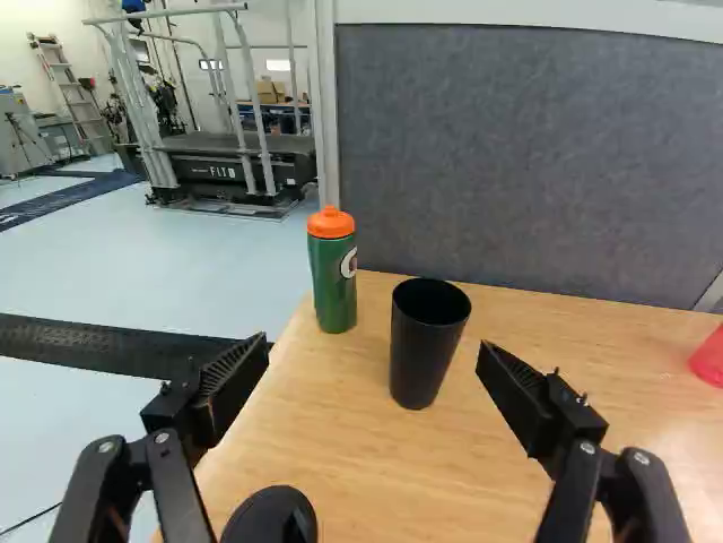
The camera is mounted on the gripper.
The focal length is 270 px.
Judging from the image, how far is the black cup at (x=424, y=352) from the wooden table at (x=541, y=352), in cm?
29.3 cm.
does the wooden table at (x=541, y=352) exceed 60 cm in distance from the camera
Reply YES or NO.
NO.
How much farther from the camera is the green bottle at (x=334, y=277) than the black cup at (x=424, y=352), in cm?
11.8 cm.
